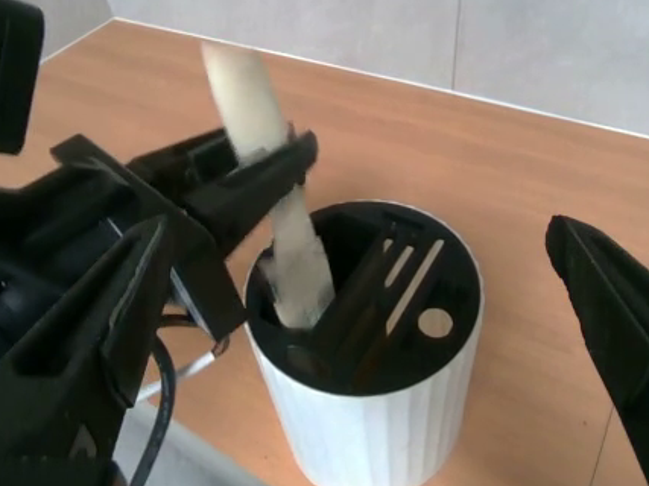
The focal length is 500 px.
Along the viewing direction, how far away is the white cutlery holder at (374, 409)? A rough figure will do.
In camera coordinates, the white cutlery holder at (374, 409) has a depth of 28cm.
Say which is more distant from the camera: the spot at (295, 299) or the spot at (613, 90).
Depth comparison of the spot at (295, 299) and the spot at (613, 90): the farther is the spot at (613, 90).
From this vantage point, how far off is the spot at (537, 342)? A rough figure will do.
From the look of it, the spot at (537, 342) is 50cm from the camera.
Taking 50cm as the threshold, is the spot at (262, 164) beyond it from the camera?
Nope
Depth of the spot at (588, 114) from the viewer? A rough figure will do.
The distance between the lens and the spot at (588, 114) is 72cm.
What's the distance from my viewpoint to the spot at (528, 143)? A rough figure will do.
The photo places the spot at (528, 143) at a depth of 72cm.
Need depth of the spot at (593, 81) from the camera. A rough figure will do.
From where the picture was taken, the spot at (593, 81) is about 68cm away.
